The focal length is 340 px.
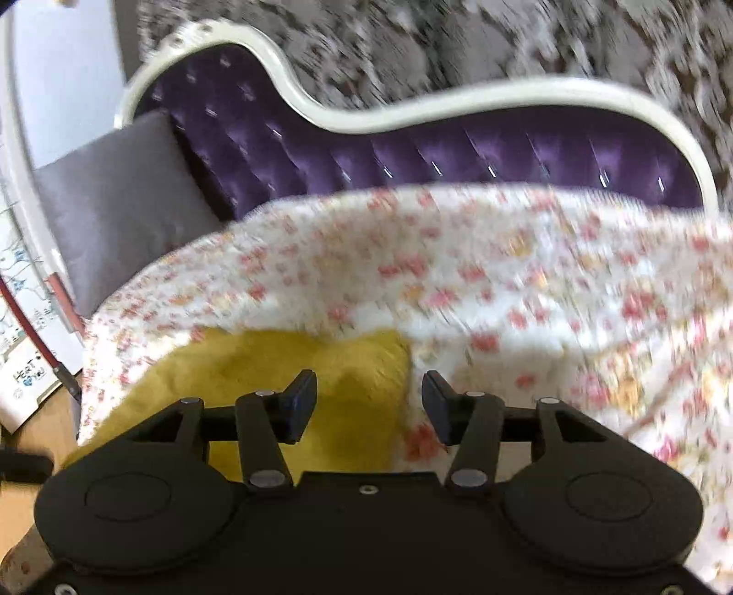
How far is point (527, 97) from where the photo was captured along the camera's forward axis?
426mm

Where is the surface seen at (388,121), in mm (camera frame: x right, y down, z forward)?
(33, -331, 570)

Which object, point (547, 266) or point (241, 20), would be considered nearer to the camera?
point (547, 266)

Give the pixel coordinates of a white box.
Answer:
[26,379]

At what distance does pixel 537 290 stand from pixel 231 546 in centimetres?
28.6

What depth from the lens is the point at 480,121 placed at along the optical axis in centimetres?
47.3

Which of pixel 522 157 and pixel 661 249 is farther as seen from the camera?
pixel 522 157

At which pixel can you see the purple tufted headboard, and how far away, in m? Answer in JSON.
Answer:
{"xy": [458, 152], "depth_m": 0.505}

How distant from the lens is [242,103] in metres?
0.63

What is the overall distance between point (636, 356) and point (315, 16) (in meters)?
0.73

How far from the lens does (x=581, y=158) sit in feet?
1.33

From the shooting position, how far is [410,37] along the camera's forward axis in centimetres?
45.6

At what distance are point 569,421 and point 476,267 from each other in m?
0.26

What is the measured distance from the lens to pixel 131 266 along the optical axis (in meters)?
0.53

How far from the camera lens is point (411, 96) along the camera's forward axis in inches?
21.40

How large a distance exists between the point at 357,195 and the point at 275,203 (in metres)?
0.22

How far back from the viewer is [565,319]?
0.23 m

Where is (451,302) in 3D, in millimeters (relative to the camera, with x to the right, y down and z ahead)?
(69, 2, 286)

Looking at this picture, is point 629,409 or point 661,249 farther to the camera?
point 661,249

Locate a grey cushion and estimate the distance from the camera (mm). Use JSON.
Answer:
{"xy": [119, 202], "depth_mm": 508}
